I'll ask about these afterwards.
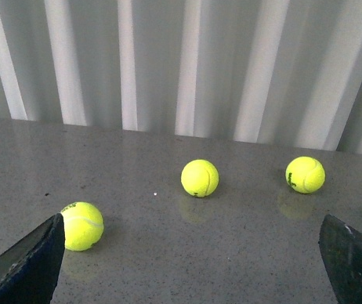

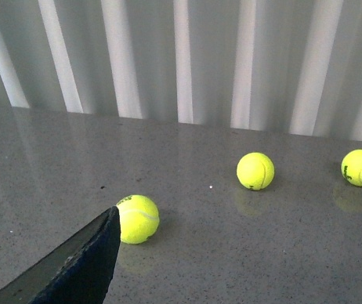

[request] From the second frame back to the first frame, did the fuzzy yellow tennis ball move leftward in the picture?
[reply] Yes
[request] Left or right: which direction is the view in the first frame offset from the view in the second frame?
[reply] Right
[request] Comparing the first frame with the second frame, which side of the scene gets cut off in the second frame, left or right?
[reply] Right
